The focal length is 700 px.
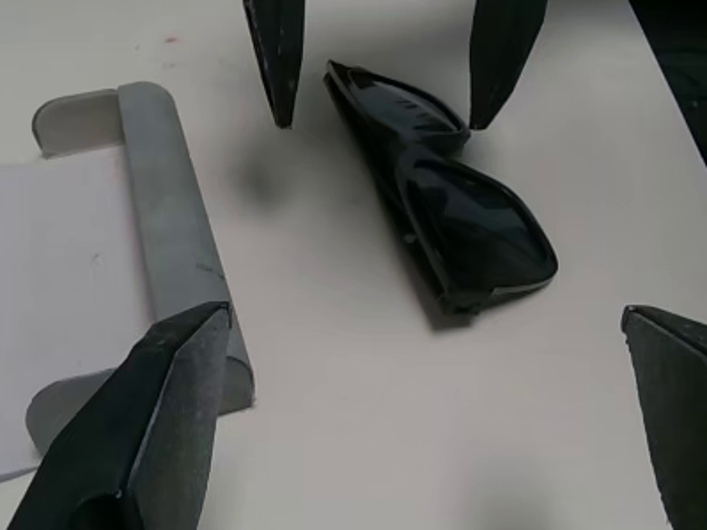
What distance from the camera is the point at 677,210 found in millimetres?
248

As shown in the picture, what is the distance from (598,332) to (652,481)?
49mm

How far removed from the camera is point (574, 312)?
0.703ft

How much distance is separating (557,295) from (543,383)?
0.118ft

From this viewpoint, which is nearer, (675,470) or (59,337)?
(675,470)

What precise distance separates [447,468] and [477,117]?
124 millimetres

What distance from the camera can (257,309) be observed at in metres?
0.22

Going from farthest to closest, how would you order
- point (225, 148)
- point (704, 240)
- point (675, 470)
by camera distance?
point (225, 148) → point (704, 240) → point (675, 470)

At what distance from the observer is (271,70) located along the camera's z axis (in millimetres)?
217

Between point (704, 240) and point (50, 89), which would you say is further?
point (50, 89)

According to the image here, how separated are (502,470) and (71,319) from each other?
0.14m

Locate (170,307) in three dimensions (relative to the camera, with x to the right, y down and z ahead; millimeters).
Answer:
(-49, 12, 189)

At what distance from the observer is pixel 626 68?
32.6cm

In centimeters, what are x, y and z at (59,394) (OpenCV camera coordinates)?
(-7.4, 3.3, 17.7)

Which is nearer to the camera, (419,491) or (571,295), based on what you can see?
(419,491)

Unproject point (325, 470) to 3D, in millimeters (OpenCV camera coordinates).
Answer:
(-7, 52, 178)

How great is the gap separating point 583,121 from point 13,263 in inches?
9.08

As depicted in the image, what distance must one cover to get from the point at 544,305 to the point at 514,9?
0.318ft

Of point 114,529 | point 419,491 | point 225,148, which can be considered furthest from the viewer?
point 225,148

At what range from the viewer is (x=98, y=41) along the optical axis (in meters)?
0.37

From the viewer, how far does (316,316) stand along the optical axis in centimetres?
21.8

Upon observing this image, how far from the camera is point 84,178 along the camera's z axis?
277 mm

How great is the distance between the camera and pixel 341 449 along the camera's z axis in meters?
0.18
